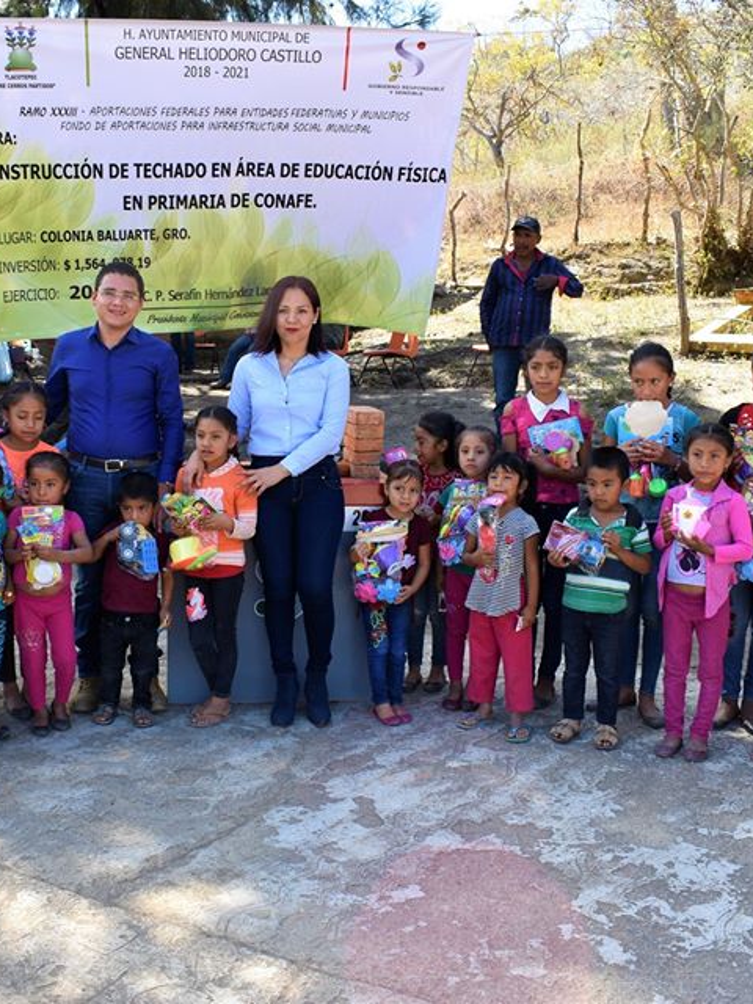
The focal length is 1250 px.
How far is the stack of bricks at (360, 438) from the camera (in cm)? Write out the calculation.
Endpoints: (368, 406), (359, 478)
True size ~ 35.3 cm
Size in pixels = sqrt((368 - 359)**2 + (478 - 406)**2) = 73 px
Distance from the camera = focal length * true size / size in pixels = 1250 * 35.3 / 73 = 604.5 cm
